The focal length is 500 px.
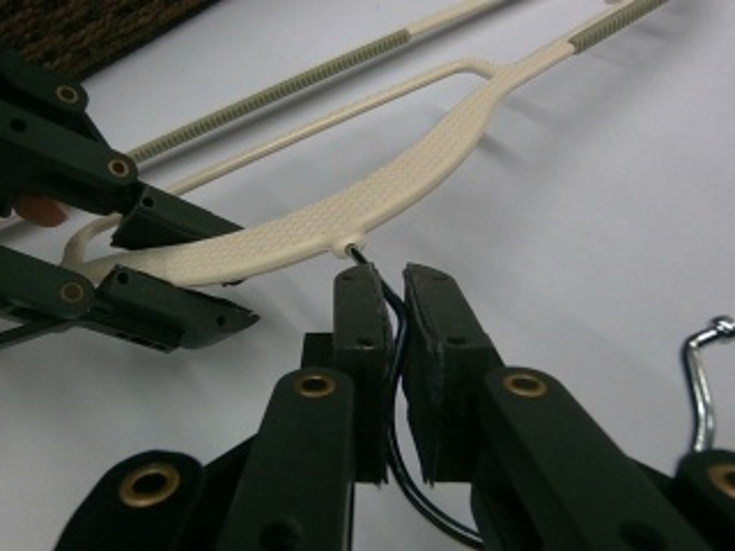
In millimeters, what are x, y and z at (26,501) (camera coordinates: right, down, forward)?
(-102, 67, 143)

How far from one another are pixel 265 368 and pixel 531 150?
0.123 meters

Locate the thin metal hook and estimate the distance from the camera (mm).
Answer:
(697,379), 136 mm

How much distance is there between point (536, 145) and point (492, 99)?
5.2 cm

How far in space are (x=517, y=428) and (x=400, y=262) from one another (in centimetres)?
10.9

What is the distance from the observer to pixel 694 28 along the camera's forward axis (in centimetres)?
20.7

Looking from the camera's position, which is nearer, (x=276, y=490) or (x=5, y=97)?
(x=276, y=490)

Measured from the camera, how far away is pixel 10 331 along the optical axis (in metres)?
0.108

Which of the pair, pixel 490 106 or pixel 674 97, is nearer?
pixel 490 106

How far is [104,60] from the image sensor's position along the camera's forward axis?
251mm

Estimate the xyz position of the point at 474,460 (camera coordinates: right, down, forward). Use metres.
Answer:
(0.017, 0.029, 0.078)

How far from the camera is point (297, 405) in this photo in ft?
0.211

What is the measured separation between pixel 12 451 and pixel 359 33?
0.726 ft

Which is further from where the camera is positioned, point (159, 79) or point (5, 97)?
point (159, 79)

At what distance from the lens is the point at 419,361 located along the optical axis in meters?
0.087

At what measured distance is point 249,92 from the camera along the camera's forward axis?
228 mm

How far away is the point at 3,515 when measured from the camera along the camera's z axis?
0.142 m

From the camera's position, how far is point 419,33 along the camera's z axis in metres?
0.231
